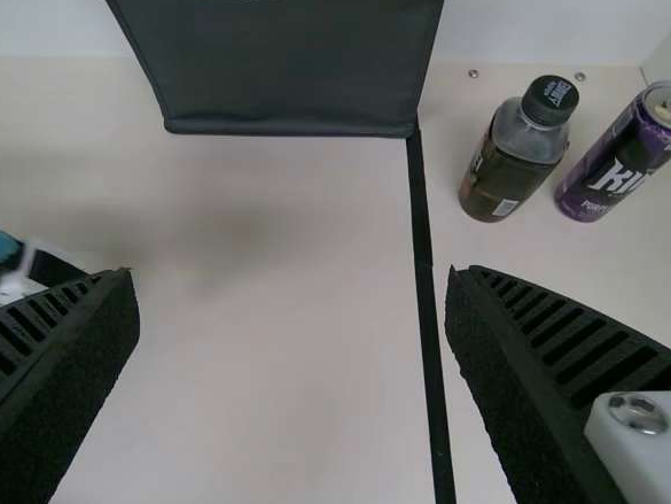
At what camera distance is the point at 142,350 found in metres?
0.428

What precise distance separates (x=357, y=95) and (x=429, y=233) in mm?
169

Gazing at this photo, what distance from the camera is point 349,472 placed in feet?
1.282

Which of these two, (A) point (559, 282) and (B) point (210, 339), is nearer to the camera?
(B) point (210, 339)

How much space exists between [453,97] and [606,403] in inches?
22.32

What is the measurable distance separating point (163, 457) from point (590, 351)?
0.403 m

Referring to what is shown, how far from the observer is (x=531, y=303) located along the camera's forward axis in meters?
0.095

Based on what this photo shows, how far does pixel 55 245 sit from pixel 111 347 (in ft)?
1.468

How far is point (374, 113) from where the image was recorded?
1.689 ft

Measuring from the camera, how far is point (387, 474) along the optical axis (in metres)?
0.391

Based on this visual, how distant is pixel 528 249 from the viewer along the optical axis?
0.487 metres

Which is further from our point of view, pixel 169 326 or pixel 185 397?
pixel 169 326

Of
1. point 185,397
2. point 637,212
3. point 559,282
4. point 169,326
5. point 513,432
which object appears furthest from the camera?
point 637,212

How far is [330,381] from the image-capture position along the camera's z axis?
1.386 ft

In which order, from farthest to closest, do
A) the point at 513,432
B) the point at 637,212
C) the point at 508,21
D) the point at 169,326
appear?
the point at 508,21 → the point at 637,212 → the point at 169,326 → the point at 513,432

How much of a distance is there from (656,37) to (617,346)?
2.186 ft

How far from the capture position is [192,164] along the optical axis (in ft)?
1.699

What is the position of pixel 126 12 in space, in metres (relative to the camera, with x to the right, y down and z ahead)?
(-0.185, -0.212, 0.390)

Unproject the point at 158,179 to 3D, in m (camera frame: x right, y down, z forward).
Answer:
(-0.202, -0.083, 0.508)

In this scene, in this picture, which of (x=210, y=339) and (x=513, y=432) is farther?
(x=210, y=339)

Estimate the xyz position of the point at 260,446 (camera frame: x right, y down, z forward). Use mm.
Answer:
(-66, 172, 397)

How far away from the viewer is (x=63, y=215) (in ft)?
1.594

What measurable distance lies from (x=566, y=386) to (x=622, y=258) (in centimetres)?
49.4
